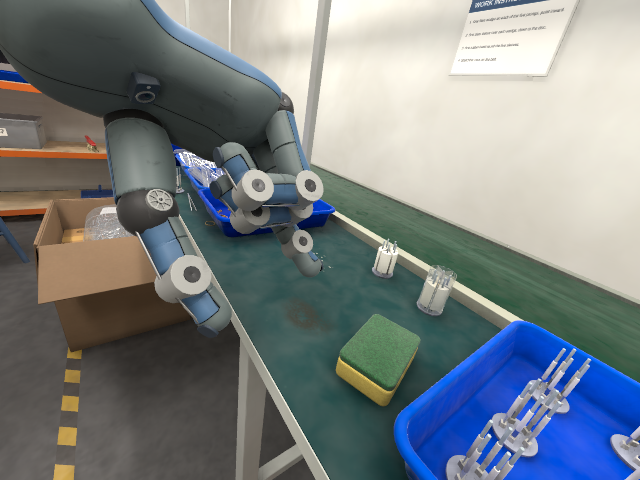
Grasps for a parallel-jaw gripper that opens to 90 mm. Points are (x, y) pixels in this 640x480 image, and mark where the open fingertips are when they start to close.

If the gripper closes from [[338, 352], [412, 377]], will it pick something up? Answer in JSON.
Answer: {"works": true}

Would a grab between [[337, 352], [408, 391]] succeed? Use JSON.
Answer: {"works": true}

